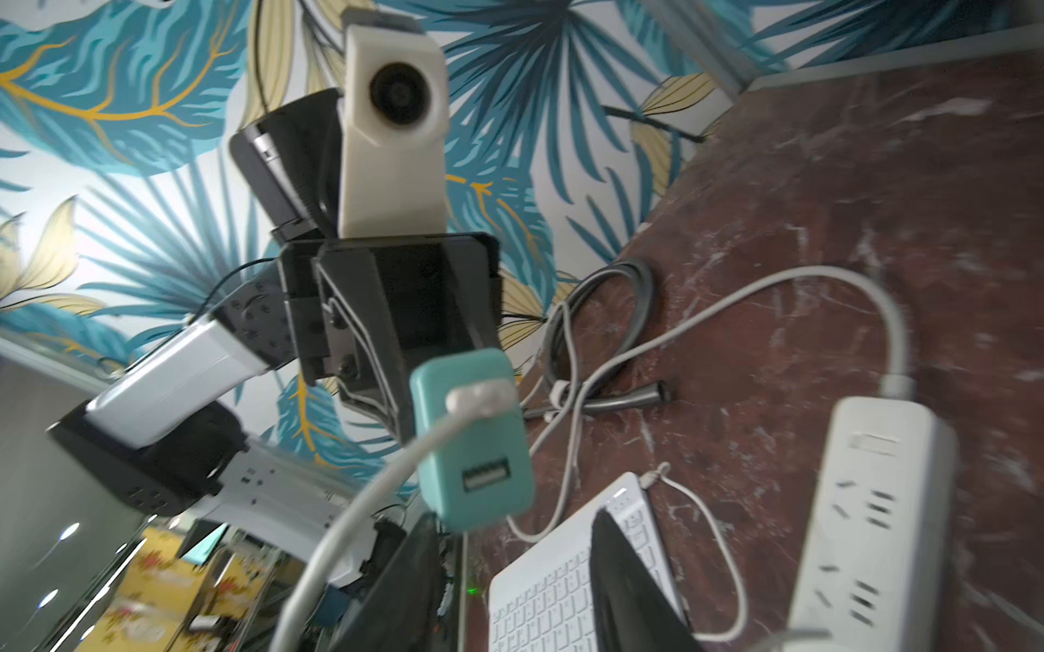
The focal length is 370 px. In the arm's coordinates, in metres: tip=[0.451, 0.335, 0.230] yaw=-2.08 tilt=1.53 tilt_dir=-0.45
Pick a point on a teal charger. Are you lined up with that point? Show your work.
Teal charger: at (476, 476)
Spot straight below the gripper: (515, 529)
Offset right in the picture ≈ 0.007 m, ignoring height (the point only appears left of the landing spot because of the viewpoint)
Offset up in the picture ≈ 0.002 m
Picture right, in the arm's axes = (cos(yaw), sin(yaw)) = (cos(-2.08), sin(-2.08)) = (-0.487, -0.873)
Picture up, in the arm's axes = (-sin(yaw), cos(yaw)) = (0.873, -0.487)
Move = offset right × picture right + offset up × picture up = 0.007 × (-0.487, -0.873) + 0.002 × (0.873, -0.487) = (-0.002, -0.007) m
New position = tip + move = (0.451, 0.335) + (-0.002, -0.007) = (0.449, 0.328) m
Length of the move = √((-0.002)² + (-0.007)²) = 0.007 m
Lined up (within 0.02 m)? 0.007 < 0.02, so yes
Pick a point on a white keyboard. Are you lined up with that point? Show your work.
White keyboard: at (541, 614)
Spot straight below the gripper: (515, 529)
Offset right in the picture ≈ -0.238 m, ignoring height (the point only appears right of the landing spot because of the viewpoint)
Offset up in the picture ≈ 0.117 m, ignoring height (the point only appears below the landing spot because of the viewpoint)
Picture right, in the arm's axes = (cos(yaw), sin(yaw)) = (cos(-2.08), sin(-2.08)) = (-0.487, -0.873)
Picture up, in the arm's axes = (-sin(yaw), cos(yaw)) = (0.873, -0.487)
Move = offset right × picture right + offset up × picture up = -0.238 × (-0.487, -0.873) + 0.117 × (0.873, -0.487) = (0.218, 0.151) m
New position = tip + move = (0.451, 0.335) + (0.218, 0.151) = (0.669, 0.486) m
Length of the move = √(0.218² + 0.151²) = 0.265 m
Lined up (within 0.02 m)? 0.265 ≥ 0.02, so no
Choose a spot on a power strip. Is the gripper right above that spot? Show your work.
Power strip: at (875, 539)
Spot straight below the gripper: (515, 529)
Offset right in the picture ≈ 0.043 m
Offset up in the picture ≈ 0.046 m, ignoring height (the point only appears below the landing spot because of the viewpoint)
Picture right, in the arm's axes = (cos(yaw), sin(yaw)) = (cos(-2.08), sin(-2.08)) = (-0.487, -0.873)
Picture up, in the arm's axes = (-sin(yaw), cos(yaw)) = (0.873, -0.487)
Move = offset right × picture right + offset up × picture up = 0.043 × (-0.487, -0.873) + 0.046 × (0.873, -0.487) = (0.019, -0.060) m
New position = tip + move = (0.451, 0.335) + (0.019, -0.060) = (0.470, 0.275) m
Length of the move = √(0.019² + (-0.060)²) = 0.063 m
Lined up (within 0.02 m)? 0.063 ≥ 0.02, so no
